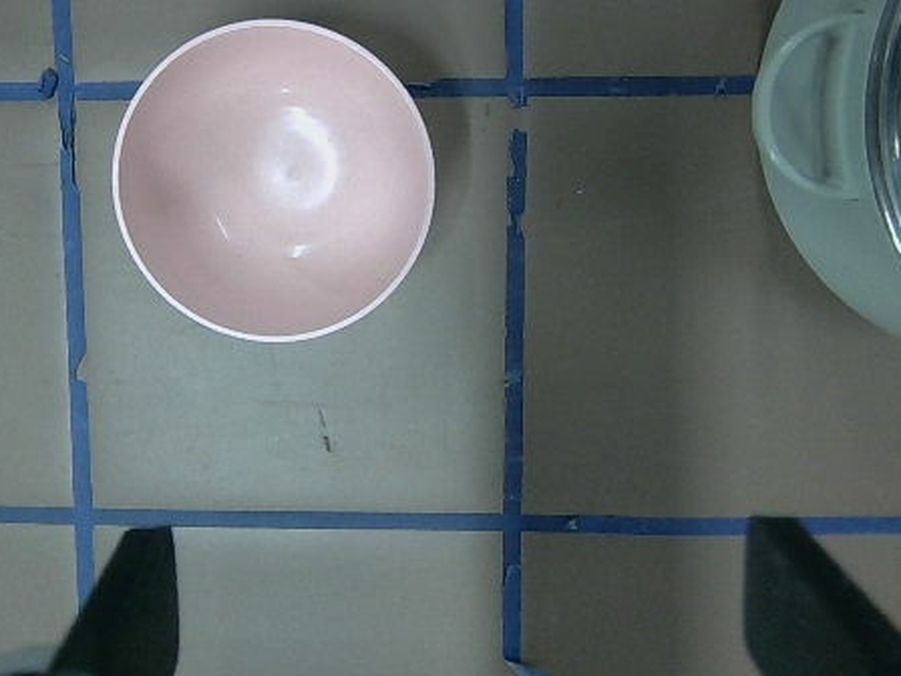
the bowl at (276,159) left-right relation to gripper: left
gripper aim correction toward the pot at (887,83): right by 0.179 metres / up by 0.086 metres
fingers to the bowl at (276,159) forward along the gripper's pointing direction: 0.336 metres
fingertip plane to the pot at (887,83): 0.200 metres
